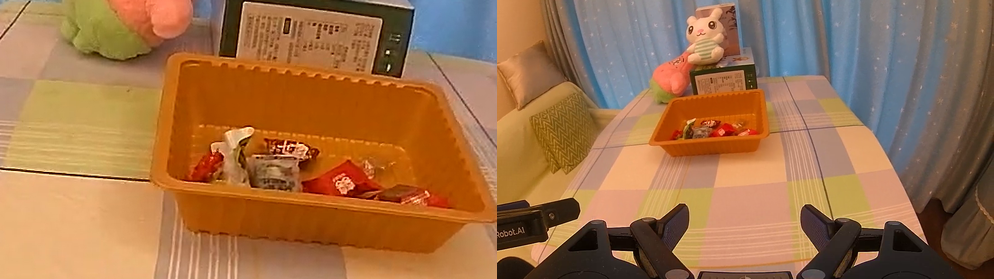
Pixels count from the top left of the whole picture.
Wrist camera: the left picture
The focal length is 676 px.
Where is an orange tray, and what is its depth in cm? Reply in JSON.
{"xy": [459, 210], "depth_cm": 50.5}
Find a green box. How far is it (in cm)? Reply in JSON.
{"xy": [315, 37], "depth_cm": 70.1}
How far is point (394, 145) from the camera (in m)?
0.676
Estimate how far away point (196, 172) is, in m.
0.552
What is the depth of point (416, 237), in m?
0.534
